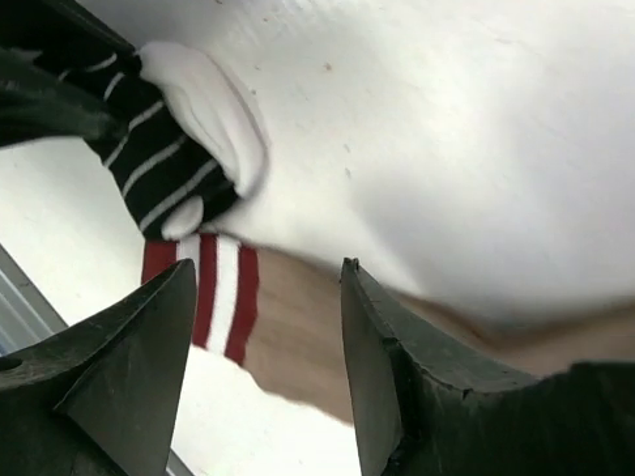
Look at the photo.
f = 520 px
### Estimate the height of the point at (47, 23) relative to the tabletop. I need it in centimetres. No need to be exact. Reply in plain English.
It's 4cm up.

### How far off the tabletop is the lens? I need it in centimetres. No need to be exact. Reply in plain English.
The camera is at 17cm.

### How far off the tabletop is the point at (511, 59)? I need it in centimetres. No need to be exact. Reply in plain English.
Its height is 0cm.

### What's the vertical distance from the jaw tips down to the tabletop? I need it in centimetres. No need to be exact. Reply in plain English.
The drop is 6cm.

